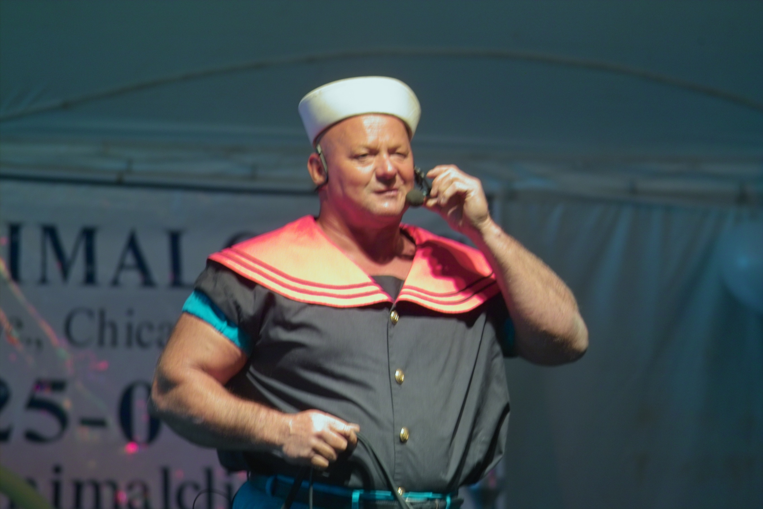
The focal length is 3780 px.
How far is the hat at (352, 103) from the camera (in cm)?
676.0
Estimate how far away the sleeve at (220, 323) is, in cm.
664.0
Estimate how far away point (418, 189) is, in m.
6.636
